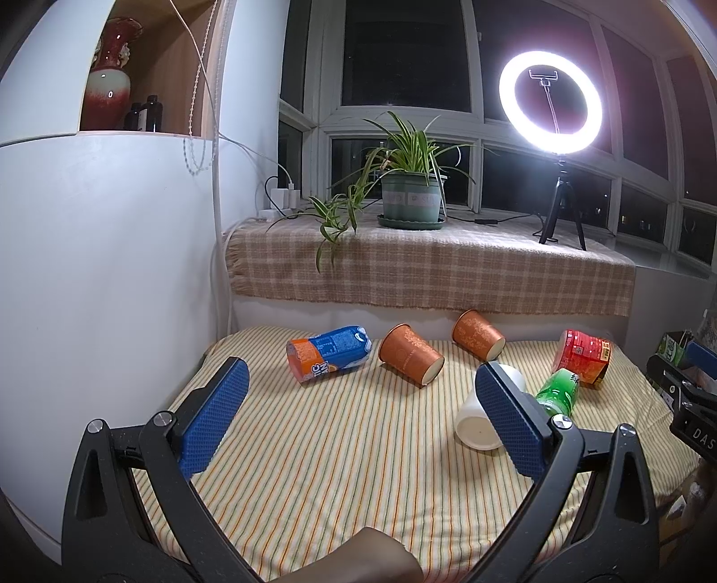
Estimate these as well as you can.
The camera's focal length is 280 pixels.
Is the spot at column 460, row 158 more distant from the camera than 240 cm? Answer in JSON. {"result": false}
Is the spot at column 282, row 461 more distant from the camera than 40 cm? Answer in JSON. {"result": false}
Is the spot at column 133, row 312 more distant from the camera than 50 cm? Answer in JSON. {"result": false}
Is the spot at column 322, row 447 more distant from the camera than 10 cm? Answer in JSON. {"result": true}
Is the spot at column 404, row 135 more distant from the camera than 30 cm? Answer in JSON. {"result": true}
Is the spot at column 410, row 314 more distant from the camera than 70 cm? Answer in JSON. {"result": false}
